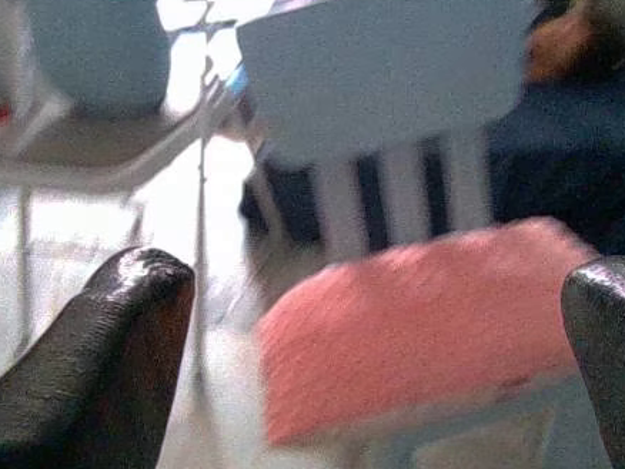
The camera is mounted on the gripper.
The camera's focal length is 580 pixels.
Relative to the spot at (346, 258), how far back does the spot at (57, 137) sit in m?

0.198 metres

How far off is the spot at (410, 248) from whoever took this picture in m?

0.726 metres

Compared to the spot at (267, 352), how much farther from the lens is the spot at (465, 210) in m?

0.171 metres

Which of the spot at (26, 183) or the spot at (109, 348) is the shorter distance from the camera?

The spot at (109, 348)

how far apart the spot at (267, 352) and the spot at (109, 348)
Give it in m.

0.569 metres

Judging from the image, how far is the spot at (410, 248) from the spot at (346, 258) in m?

0.092 metres

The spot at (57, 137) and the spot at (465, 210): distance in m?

0.661 metres

